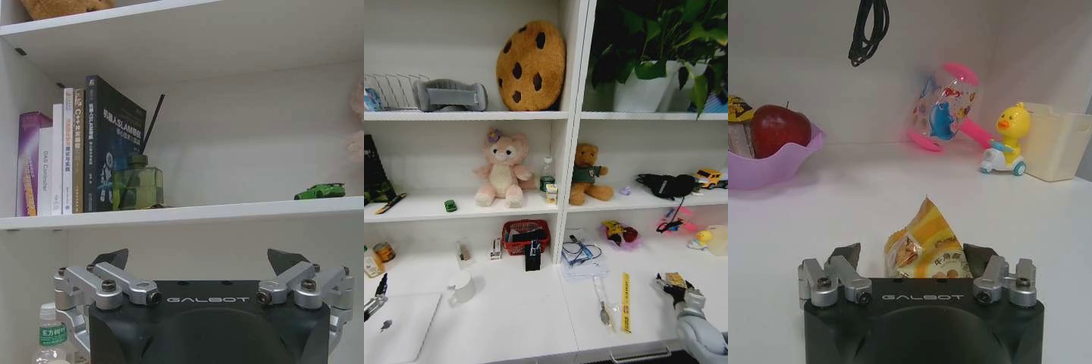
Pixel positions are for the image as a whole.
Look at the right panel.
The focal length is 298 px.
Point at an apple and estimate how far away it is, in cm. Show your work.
Position in the image: (781, 128)
Endpoints: (750, 134), (809, 121)
Apparent span = √((809 − 750)² + (134 − 121)²) = 60 px
Physical span ≈ 7.3 cm
Depth = focal length × physical span ÷ apparent span = 298 × 7.3 ÷ 60 = 36.3 cm
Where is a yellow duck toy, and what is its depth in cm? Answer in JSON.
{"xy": [1009, 136], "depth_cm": 49.6}
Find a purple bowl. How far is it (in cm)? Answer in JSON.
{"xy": [742, 167], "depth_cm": 30.0}
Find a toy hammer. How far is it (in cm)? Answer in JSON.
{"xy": [952, 102], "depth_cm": 54.9}
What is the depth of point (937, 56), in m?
0.600
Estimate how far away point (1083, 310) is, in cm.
22.2
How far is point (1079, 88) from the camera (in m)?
0.539
